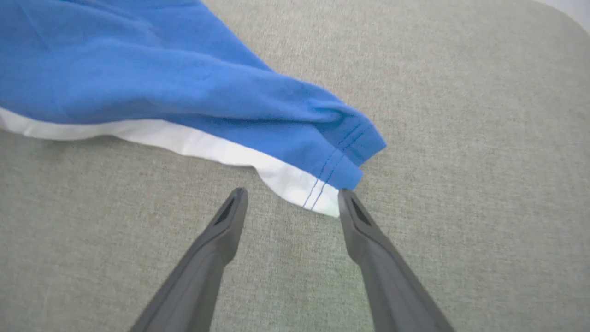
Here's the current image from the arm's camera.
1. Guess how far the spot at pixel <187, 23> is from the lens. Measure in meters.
Around 0.152 metres
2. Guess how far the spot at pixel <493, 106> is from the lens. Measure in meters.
Around 0.163 metres
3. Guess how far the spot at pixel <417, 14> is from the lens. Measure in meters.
Around 0.216 metres
